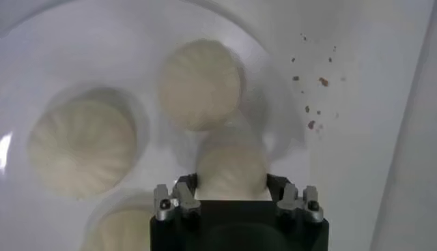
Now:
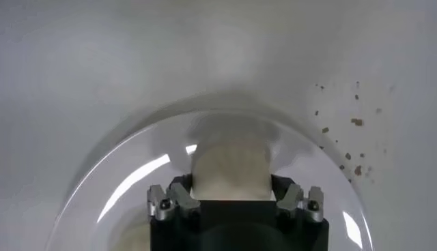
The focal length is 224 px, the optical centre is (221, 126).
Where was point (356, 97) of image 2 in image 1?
[330, 60]
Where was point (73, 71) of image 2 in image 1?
out of view
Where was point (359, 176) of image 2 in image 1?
[310, 130]
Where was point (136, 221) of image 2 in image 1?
[84, 100]
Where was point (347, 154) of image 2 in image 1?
[307, 107]
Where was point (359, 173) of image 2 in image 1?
[311, 127]
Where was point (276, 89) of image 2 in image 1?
[265, 23]
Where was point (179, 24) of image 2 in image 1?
out of view
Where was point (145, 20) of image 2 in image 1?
out of view
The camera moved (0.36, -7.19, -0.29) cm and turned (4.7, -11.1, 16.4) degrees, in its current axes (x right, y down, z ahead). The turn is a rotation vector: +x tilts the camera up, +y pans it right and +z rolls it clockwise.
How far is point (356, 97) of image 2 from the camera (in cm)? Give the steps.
Match in image 1: (330, 60)
Lens distortion: small
Without the rotation = (330, 60) rotated by (-4.7, 11.1, -16.4) degrees = (361, 36)
Disparity in y = 36 - 97 = -61 px
Pixels from centre = 36 - 126 = -90 px
Depth = (focal length × move down - pixels from centre × move ahead) / disparity = (224 × (-7.19) - (-90) × (-0.29)) / (-61) = (-1610.56 - 26.1) / (-61) = -1636.66 / (-61) = 26.8 cm
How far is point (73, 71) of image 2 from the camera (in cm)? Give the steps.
Match in image 1: out of view, so can't triangulate
Depth ≈ 23.5 cm
